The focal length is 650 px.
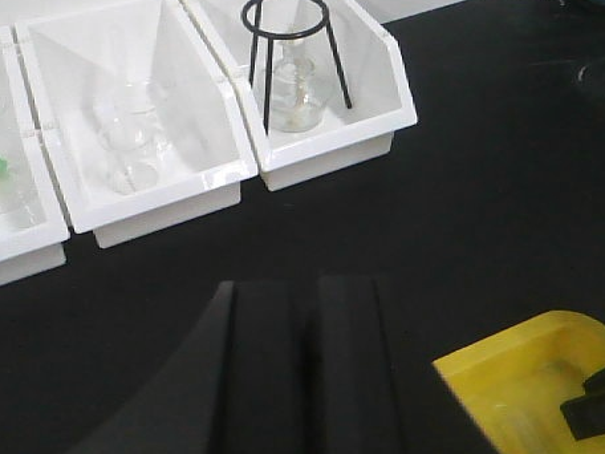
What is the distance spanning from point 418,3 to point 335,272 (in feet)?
1.369

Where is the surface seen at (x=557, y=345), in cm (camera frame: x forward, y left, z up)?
(47.8, -18.1, -8.3)

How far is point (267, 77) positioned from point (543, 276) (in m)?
0.288

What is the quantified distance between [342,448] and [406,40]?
737mm

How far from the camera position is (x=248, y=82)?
597mm

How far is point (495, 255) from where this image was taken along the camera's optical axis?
553 millimetres

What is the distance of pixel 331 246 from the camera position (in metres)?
0.562

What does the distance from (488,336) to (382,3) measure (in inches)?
17.41

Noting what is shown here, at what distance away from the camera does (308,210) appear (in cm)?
58.9

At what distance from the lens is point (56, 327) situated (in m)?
0.518

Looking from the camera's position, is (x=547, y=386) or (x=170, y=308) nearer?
(x=547, y=386)

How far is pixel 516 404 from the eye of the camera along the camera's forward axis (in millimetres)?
469

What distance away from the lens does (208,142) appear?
1.945 feet

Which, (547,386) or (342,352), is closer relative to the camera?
(342,352)

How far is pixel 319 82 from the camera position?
641 millimetres

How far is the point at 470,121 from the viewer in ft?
2.179

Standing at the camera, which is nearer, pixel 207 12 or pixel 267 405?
pixel 267 405

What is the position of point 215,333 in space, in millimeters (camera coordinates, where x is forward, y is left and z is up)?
(99, 13, -16)

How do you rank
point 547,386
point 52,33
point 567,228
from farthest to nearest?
point 52,33, point 567,228, point 547,386

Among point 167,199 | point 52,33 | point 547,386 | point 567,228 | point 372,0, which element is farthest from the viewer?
point 372,0

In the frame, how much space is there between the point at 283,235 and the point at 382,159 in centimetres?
13.3

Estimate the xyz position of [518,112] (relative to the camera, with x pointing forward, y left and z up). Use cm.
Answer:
(67.2, -22.3, 11.9)

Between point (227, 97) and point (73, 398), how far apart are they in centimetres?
25.3
